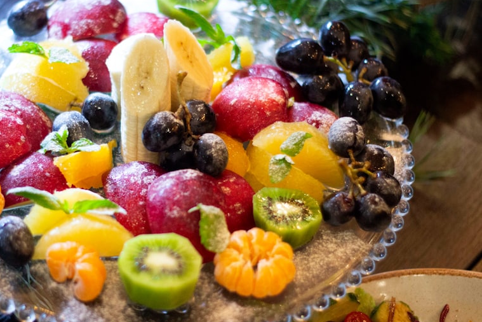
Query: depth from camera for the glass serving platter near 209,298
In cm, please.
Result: 52.7 cm.
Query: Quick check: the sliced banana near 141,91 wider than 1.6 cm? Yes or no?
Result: Yes.
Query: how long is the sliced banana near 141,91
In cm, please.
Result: 8.6 cm.
